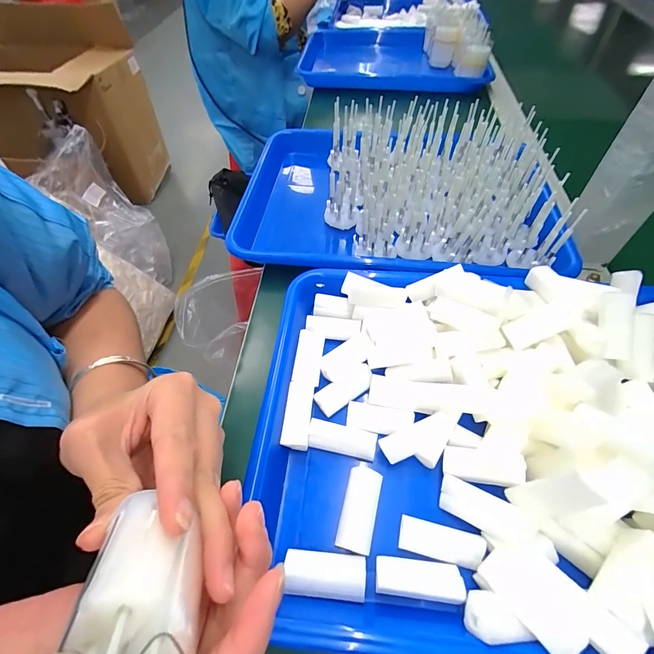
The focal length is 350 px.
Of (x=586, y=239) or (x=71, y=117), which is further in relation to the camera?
(x=71, y=117)

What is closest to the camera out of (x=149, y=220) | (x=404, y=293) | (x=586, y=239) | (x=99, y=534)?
(x=99, y=534)

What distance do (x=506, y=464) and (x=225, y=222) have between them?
2.434 ft

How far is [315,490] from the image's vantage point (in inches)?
8.97

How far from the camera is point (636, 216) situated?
0.297 m

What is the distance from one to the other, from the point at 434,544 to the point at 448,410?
3.08 inches

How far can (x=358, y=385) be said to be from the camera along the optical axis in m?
0.259

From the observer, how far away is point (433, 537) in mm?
205

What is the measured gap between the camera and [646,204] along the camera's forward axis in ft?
0.942

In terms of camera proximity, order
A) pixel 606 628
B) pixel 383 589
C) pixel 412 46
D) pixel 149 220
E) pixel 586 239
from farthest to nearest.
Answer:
pixel 149 220 > pixel 412 46 > pixel 586 239 > pixel 383 589 > pixel 606 628

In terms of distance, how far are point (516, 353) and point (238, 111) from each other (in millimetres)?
1061

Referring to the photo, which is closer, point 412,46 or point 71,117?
point 412,46

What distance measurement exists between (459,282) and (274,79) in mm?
911

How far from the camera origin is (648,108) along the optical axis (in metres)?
0.257

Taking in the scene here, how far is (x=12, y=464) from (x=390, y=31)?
90.7cm

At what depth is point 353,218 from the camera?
375 mm

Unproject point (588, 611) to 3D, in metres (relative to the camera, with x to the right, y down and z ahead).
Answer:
(0.121, 0.132, 0.163)

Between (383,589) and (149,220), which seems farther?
(149,220)

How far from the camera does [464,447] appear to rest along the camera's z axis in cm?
22.6

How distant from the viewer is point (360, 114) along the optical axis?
1.390ft

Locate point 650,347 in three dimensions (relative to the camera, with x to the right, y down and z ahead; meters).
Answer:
(0.213, 0.014, 0.232)

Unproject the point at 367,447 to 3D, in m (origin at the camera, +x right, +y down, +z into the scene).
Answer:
(0.027, 0.079, 0.231)

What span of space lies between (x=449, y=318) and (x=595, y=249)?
0.188 meters
